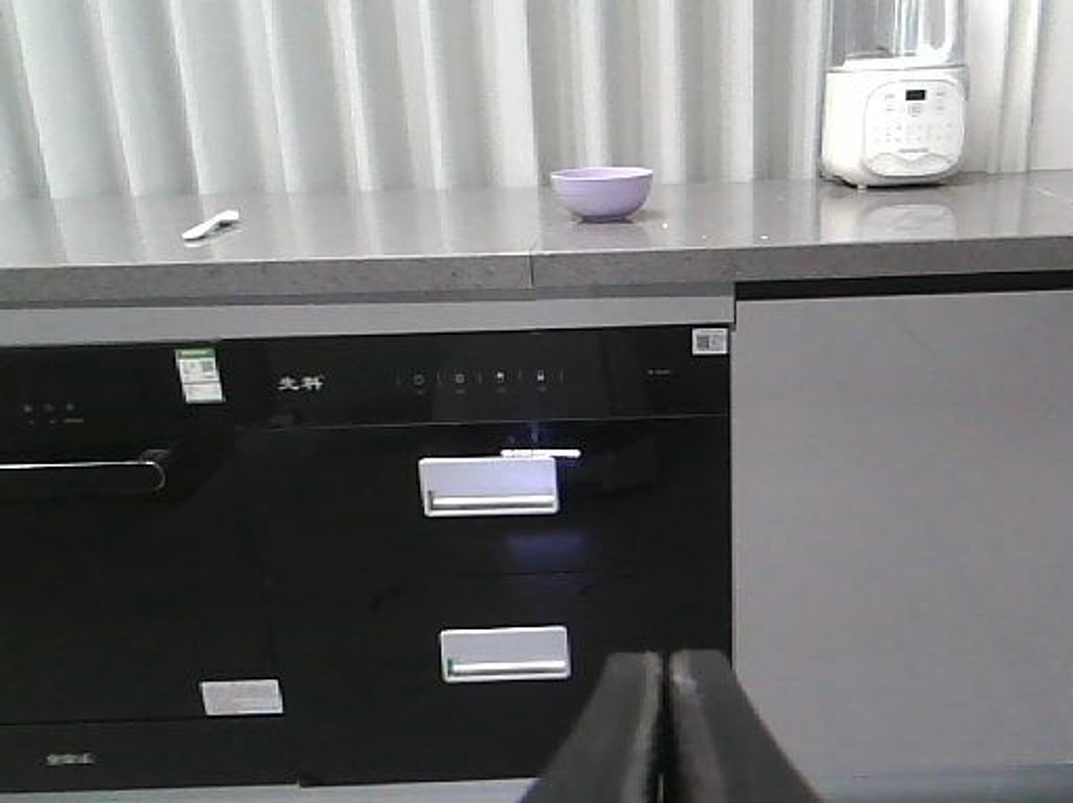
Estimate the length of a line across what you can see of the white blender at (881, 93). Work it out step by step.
Actual size ≈ 20.1 cm
Edge pixels: (825, 93), (965, 93)
Size in the image = 965 - 825 = 140 px
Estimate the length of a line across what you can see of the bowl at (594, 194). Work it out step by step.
Actual size ≈ 11.3 cm
Edge pixels: (557, 194), (647, 194)
Size in the image = 647 - 557 = 90 px
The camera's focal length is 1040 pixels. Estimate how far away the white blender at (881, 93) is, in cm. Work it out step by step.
Depth = focal length × actual size / size in the image = 1040 × 20.1 / 140 = 149.3 cm
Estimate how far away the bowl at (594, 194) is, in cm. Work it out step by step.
Depth = focal length × actual size / size in the image = 1040 × 11.3 / 90 = 130.6 cm
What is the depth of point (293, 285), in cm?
114.3
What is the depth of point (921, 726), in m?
1.387
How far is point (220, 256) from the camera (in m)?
1.171
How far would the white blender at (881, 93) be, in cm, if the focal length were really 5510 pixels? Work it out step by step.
Depth = focal length × actual size / size in the image = 5510 × 20.1 / 140 = 791.1 cm
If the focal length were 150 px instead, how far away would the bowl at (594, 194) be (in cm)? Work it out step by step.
Depth = focal length × actual size / size in the image = 150 × 11.3 / 90 = 18.8 cm
